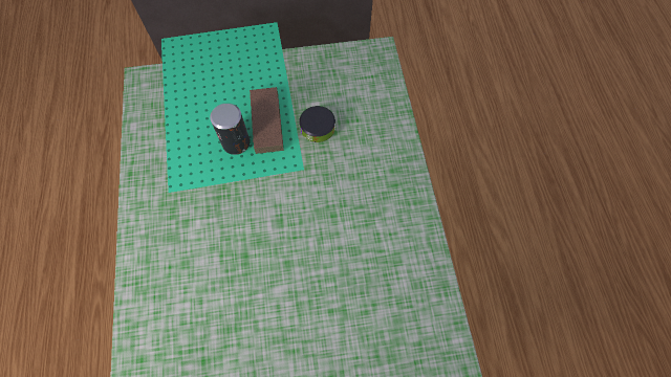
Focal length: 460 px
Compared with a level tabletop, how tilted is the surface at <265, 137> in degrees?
0°.

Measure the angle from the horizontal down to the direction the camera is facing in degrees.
66°.

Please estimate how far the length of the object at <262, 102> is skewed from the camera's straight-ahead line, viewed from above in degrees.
8°.

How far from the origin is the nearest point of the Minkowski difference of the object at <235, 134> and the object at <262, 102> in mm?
11 mm.

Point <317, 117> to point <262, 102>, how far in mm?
141 mm.

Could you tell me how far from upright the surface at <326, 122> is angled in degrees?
89°.

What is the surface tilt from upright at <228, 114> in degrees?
90°.

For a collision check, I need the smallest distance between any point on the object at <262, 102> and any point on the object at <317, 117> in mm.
44 mm.

